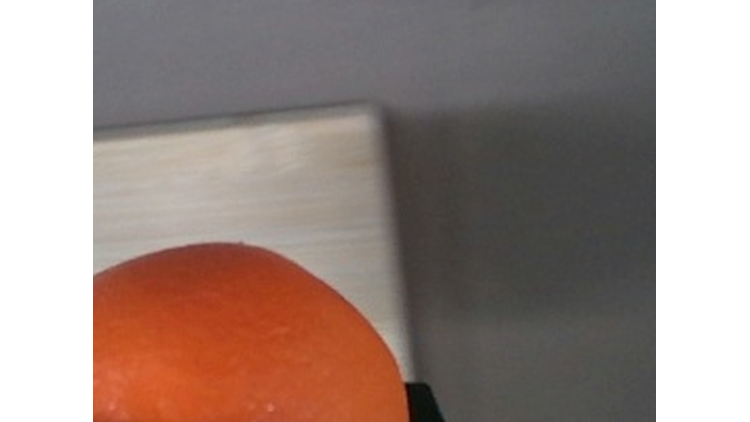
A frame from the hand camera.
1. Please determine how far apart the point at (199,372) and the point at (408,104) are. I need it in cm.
They're about 16.5 centimeters apart.
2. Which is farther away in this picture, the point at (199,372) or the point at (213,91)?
The point at (213,91) is more distant.
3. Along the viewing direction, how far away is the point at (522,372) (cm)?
I'd estimate 30.5 centimeters.
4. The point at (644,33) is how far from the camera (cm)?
Looks like 25.6 centimeters.
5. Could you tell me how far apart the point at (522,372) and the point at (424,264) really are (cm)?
About 5.3 centimeters, straight-line.
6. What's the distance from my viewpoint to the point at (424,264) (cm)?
About 29.0 centimeters.
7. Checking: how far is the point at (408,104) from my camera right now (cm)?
26.8 centimeters from the camera.
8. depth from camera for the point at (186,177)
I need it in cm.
Estimated at 26.9 centimeters.
